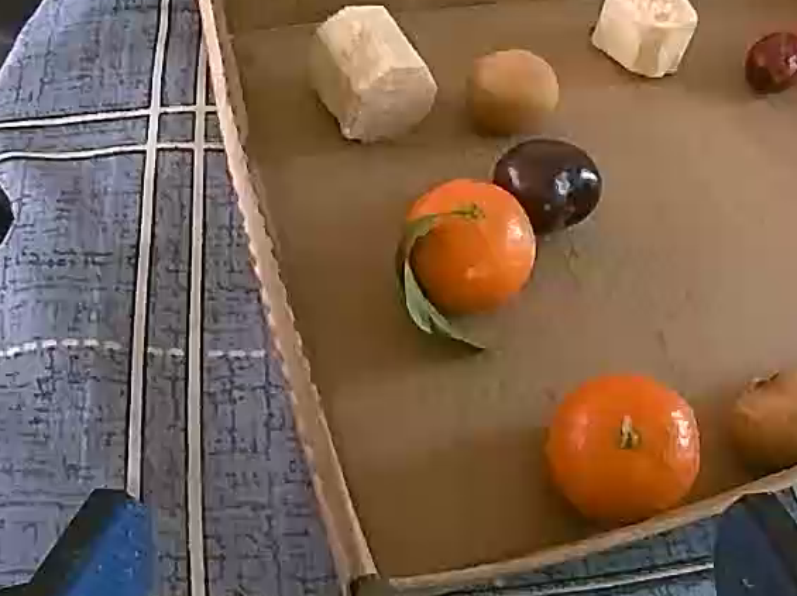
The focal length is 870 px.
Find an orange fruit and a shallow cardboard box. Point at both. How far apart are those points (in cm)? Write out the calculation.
Orange fruit: pixel (621, 434), depth ~ 18.5 cm
Shallow cardboard box: pixel (755, 224), depth ~ 26.2 cm
Offset in the image plane ~ 7.9 cm
Depth offset = 26.2 - 18.5 = 7.7 cm
Straight-line distance = sqrt(offset in the image plane**2 + depth offset**2) = sqrt(7.9**2 + 7.7**2) = 11.0 cm
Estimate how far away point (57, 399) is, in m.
0.200
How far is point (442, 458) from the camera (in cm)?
20.8
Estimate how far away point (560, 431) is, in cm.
19.3
